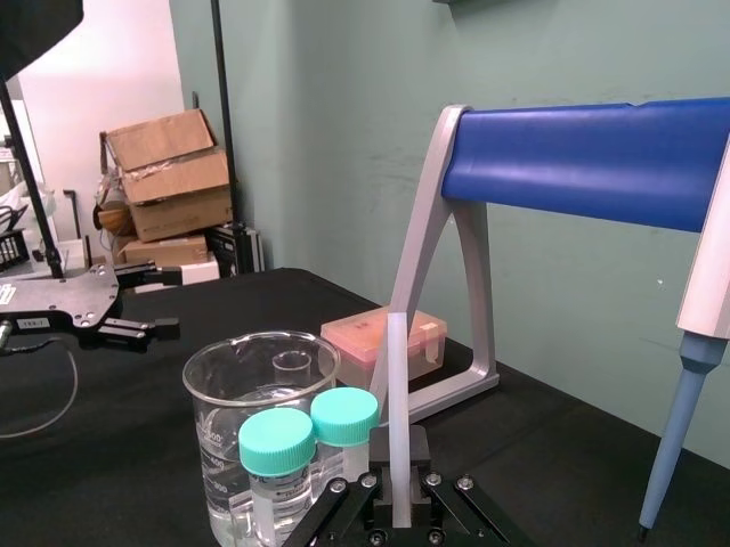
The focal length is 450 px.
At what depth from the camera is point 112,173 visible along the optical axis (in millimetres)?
1694

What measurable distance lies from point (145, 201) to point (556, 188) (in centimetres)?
172.4

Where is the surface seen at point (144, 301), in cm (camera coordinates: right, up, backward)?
(-36.8, -3.4, -73.1)

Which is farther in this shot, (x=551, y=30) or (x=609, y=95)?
(x=551, y=30)

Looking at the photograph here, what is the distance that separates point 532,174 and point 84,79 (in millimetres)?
2658

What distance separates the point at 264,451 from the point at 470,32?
2.694 ft

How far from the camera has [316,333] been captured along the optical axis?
1.968 ft

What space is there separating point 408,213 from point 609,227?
18.52 inches

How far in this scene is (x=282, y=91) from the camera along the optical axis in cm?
143.9

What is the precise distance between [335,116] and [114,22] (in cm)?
179.5

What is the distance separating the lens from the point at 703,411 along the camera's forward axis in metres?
0.59

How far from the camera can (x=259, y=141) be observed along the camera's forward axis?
167.5 centimetres

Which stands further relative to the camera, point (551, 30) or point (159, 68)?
point (159, 68)

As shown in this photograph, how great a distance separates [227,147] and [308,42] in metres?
0.39

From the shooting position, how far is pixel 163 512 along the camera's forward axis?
1.024 feet

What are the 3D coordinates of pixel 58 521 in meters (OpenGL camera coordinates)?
(-0.214, -0.166, -0.307)

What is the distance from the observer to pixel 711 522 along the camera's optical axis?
301mm

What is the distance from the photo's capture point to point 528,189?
29.7cm

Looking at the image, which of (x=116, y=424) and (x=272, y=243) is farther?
(x=272, y=243)

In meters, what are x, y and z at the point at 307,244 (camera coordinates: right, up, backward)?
(-0.208, 0.122, -1.508)

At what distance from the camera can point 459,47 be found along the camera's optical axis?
819mm

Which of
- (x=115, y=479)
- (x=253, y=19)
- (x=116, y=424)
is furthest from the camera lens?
(x=253, y=19)

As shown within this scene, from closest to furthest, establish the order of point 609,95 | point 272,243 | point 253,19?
1. point 609,95
2. point 253,19
3. point 272,243
